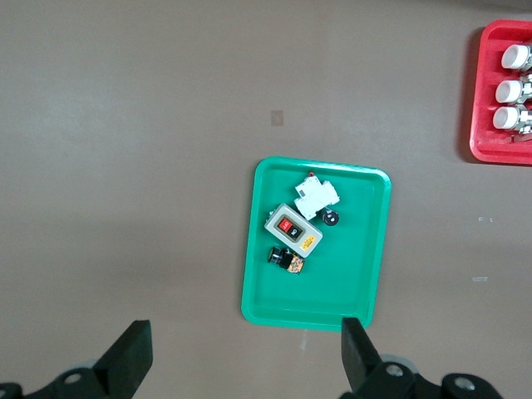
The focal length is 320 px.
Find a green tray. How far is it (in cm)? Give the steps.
Position in the image: (335, 287)
Edges: (307, 327), (325, 162)
Apparent size = √((325 − 307)² + (327 − 162)²) = 166 px
Actual size ≈ 32.6 cm
Depth = focal length × actual size / apparent size = 320 × 32.6 / 166 = 62.8 cm
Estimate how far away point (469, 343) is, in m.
0.686
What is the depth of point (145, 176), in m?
0.625
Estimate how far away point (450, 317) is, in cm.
67.8
